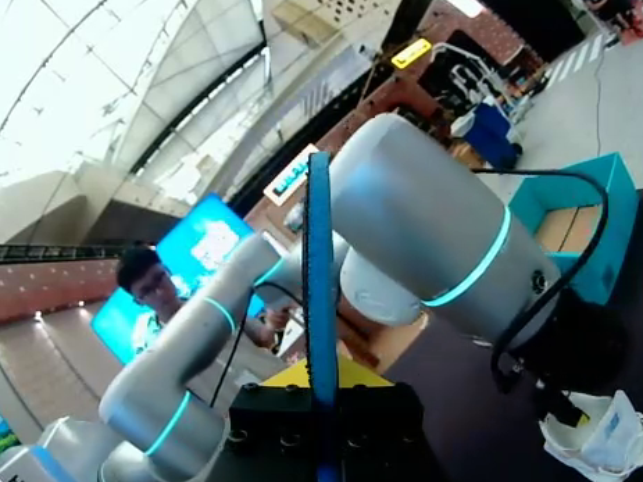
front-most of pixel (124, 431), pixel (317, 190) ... pixel (317, 190)
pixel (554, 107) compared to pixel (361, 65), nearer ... pixel (554, 107)
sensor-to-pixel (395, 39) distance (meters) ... 5.65
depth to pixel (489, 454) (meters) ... 0.35
